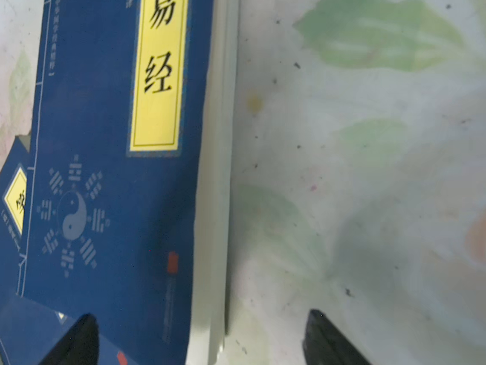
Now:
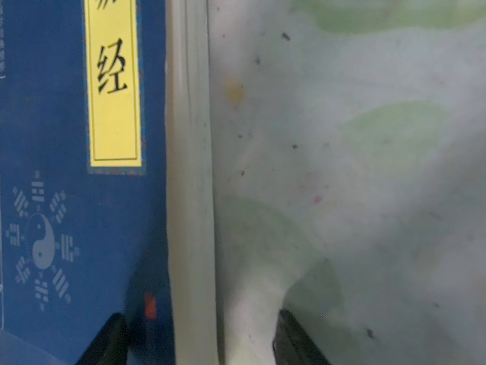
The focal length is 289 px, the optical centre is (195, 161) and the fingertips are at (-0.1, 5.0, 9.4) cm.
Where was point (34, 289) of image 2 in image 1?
[60, 258]
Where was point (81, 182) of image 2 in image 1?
[118, 164]
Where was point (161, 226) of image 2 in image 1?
[191, 198]
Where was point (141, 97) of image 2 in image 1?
[183, 96]
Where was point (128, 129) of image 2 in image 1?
[168, 121]
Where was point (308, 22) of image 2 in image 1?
[314, 57]
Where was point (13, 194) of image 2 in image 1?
[49, 174]
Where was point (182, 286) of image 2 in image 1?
[207, 244]
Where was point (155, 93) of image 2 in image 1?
[196, 95]
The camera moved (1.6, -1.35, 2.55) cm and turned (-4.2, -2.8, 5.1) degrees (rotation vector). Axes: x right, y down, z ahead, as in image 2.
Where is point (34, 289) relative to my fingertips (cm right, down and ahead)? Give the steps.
In image 1: (60, 258)
Lens distortion: small
Without the rotation = (60, 258) rotated by (4.2, 2.8, -5.1) degrees = (87, 244)
Shift in x = 87 - 34 = 53 px
Pixels from centre = 87 - 195 = -108 px
Depth = (focal length * move right - pixels from centre * move ahead) / shift = (289 * 1.6 - (-108) * 2.55) / 53 = (462.4 - (-275.4)) / 53 = 737.8 / 53 = 13.9 cm
Right of the camera ~ -7.8 cm
Down from the camera ~ 5.7 cm
Offset = (right, down, depth) - fingertips = (-7.8, 5.7, 13.9) - (-0.1, 5.0, 9.4) = (-7.7, 0.7, 4.5) cm
Would closing now pinch that exact spot? no
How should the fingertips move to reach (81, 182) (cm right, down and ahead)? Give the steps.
In image 1: (118, 164)
Lens distortion: small
Without the rotation = (118, 164) rotated by (4.2, 2.8, -5.1) degrees = (132, 149)
Shift in x = 132 - 81 = 51 px
Pixels from centre = 132 - 195 = -63 px
Depth = (focal length * move right - pixels from centre * move ahead) / shift = (289 * 1.6 - (-63) * 2.55) / 51 = (462.4 - (-160.65)) / 51 = 623.05 / 51 = 12.2 cm
Right of the camera = (x - centre x) * depth / focal length = (81 - 195) * 12.2 / 289 = -4.8 cm
Down from the camera = (y - centre y) * depth / focal length = (182 - 161) * 12.2 / 289 = 0.9 cm
Offset = (right, down, depth) - fingertips = (-4.8, 0.9, 12.2) - (-0.1, 5.0, 9.4) = (-4.7, -4.1, 2.8) cm
Would closing now pinch that exact spot? no
